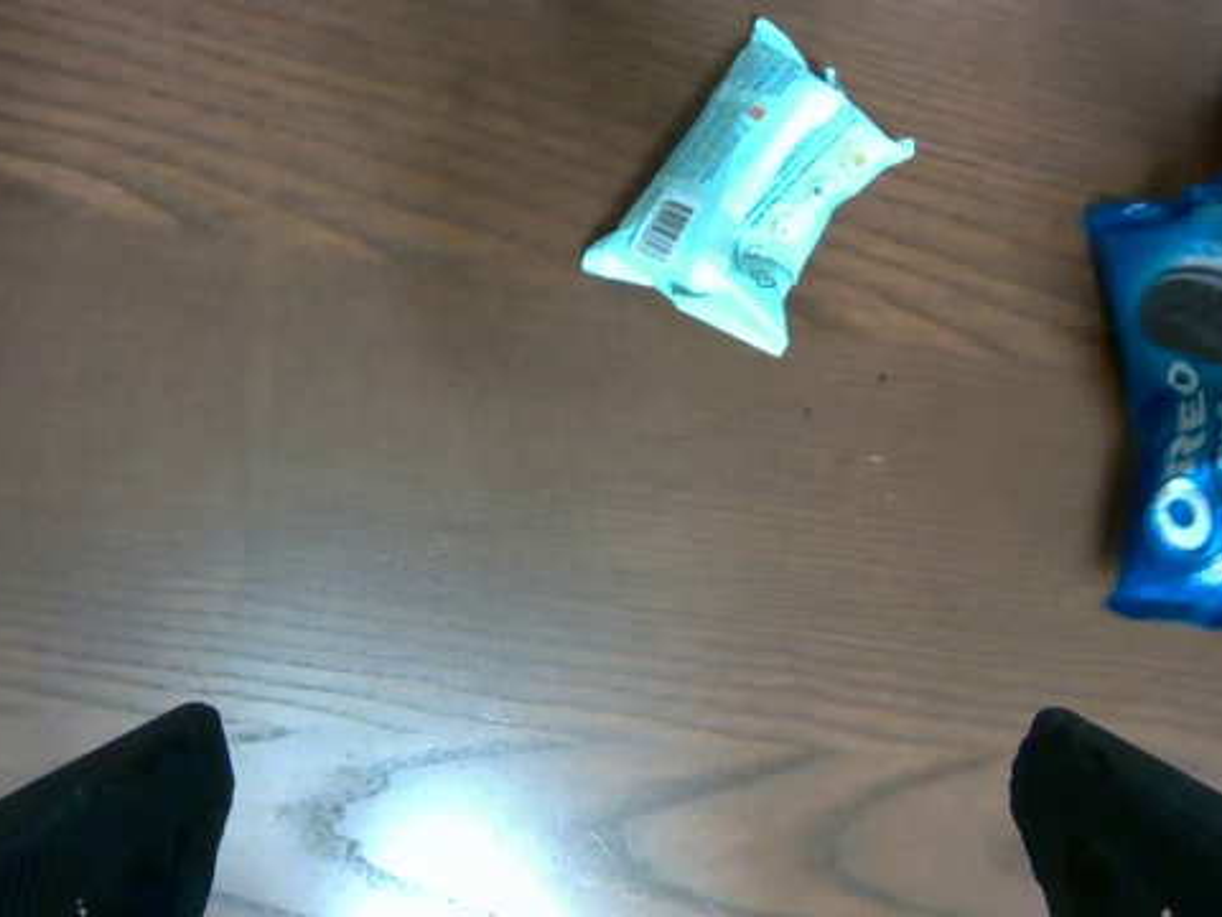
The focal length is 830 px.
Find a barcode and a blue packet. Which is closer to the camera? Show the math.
Barcode: pixel (658, 240), depth ~ 31.0 cm
Blue packet: pixel (1167, 243), depth ~ 36.8 cm
Comparison: 31.0 < 36.8
Closer to the camera: barcode
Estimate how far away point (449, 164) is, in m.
0.324
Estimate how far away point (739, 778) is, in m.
0.347
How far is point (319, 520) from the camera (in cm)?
31.3
